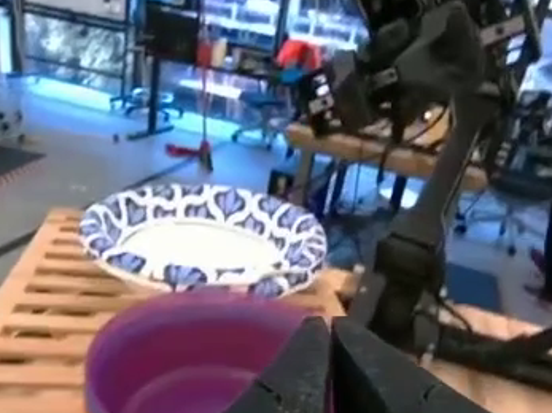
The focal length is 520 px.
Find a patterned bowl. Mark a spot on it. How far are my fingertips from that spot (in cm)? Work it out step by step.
Where the fingertips would meet: at (329, 340), depth ≈ 11.0 cm
Patterned bowl: at (178, 237), depth ≈ 45.5 cm
Ahead = object depth − fingertip depth = 45.5 − 11.0 = 34.5 cm
Right of the fingertips ≈ -10.1 cm
Down from the fingertips ≈ -3.1 cm
Total distance = √(ahead² + right² + down²) = √(34.5² + (-10.1)² + (-3.1)²) = 36.1 cm
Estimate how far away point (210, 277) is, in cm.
33.1
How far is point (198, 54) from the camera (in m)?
4.29
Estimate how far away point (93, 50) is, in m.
4.81
